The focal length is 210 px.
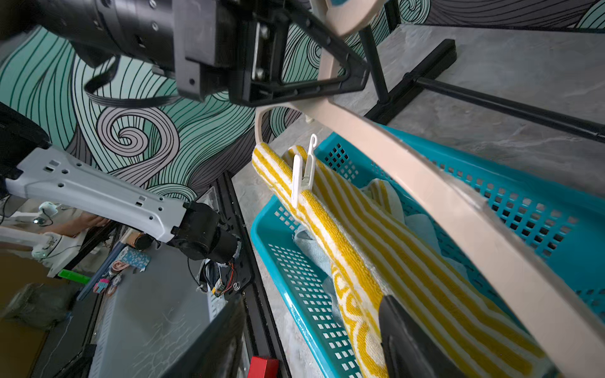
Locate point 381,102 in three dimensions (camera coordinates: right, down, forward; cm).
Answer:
(15.8, -17.0, 45.8)

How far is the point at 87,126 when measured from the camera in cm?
49.9

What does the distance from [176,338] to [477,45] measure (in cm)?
88.0

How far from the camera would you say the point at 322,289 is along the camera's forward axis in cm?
31.7

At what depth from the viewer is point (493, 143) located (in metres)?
0.343

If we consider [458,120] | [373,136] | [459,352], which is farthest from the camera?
[458,120]

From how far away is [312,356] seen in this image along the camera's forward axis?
30.8cm

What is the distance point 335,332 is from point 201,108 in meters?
0.594

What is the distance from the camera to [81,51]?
14.4 cm

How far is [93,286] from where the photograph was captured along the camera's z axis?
0.688 meters

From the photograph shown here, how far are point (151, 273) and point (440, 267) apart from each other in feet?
2.427

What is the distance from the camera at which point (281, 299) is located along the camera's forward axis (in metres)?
0.379

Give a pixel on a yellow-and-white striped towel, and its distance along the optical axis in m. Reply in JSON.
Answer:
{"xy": [377, 249], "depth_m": 0.217}

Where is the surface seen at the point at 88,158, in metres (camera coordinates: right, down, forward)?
(-0.549, -0.066, 0.529)

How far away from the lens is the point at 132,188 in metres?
0.342

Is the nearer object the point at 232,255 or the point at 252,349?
the point at 252,349

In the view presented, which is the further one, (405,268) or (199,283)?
(199,283)

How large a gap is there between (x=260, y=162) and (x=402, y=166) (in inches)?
7.71
